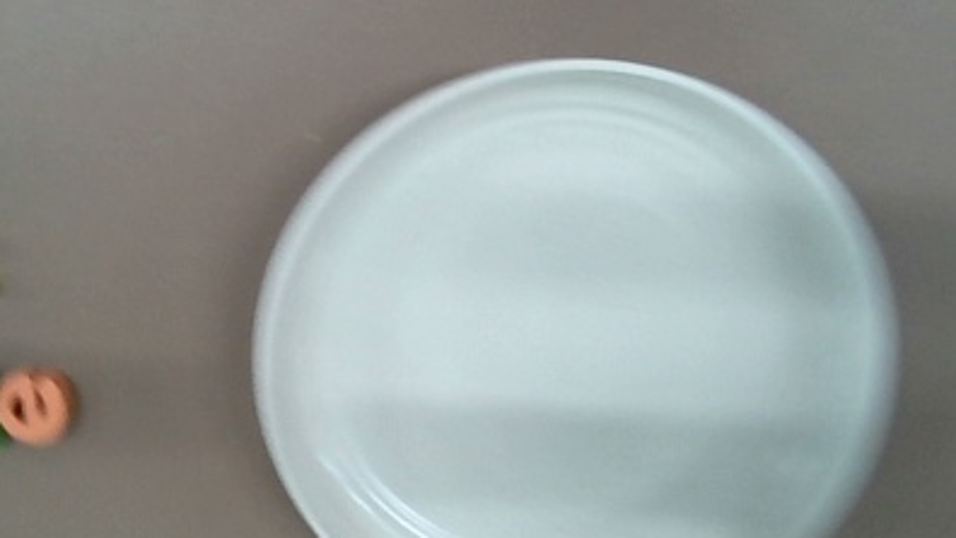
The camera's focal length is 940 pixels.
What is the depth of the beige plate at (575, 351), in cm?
29.3
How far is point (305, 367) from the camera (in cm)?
31.2
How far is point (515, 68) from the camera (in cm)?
27.8
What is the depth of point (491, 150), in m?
0.30
